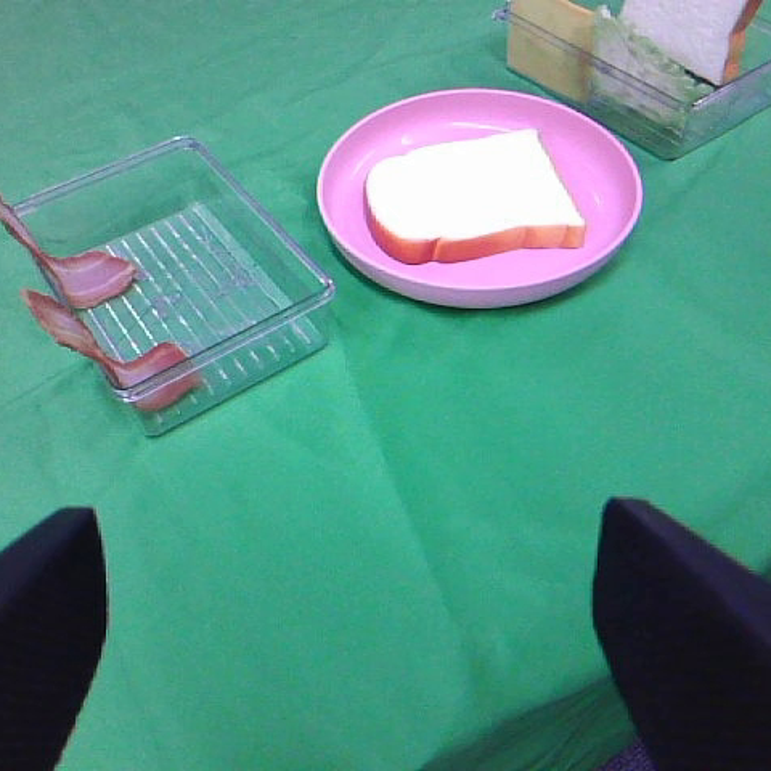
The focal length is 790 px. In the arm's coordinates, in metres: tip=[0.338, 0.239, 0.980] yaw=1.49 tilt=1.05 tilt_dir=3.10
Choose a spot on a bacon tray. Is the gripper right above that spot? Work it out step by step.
Bacon tray: pixel (254, 241)
Where the gripper would land: below the image
Offset right in the image ≈ -0.071 m
Offset up in the image ≈ 0.331 m
Image right, in the arm's axes = (cos(yaw), sin(yaw)) = (cos(1.49), sin(1.49)) = (0.081, 0.997)
Image up, in the arm's axes = (-sin(yaw), cos(yaw)) = (-0.997, 0.081)
Move = offset right * image right + offset up * image up = -0.071 * (0.081, 0.997) + 0.331 * (-0.997, 0.081) = (-0.336, -0.044) m
Target = tip + move = (0.338, 0.239) + (-0.336, -0.044) = (0.002, 0.195) m
Distance to move = sqrt((-0.336)^2 + (-0.044)^2) = 0.339 m
Lined up (within 0.02 m)? 0.339 >= 0.02, so no
